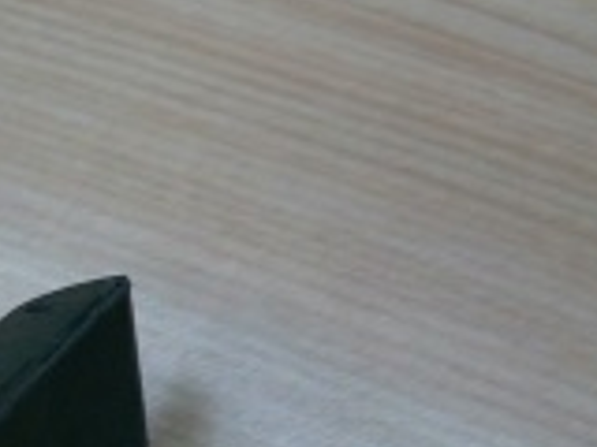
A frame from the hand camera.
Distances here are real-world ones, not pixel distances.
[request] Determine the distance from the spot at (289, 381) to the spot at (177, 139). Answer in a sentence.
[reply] distance from the spot at (289, 381) to the spot at (177, 139) is roughly 4 cm
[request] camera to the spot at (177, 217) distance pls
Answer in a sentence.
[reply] The spot at (177, 217) lies at roughly 12 cm from the camera.
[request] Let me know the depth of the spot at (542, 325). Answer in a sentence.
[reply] Seen from the camera, the spot at (542, 325) lies at a depth of 10 cm.
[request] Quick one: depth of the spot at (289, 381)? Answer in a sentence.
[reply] The estimated depth of the spot at (289, 381) from the camera is 10 cm.
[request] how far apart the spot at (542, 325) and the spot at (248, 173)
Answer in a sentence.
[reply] distance from the spot at (542, 325) to the spot at (248, 173) is roughly 5 cm
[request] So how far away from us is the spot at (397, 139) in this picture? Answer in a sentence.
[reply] The camera depth at the spot at (397, 139) is 12 cm.
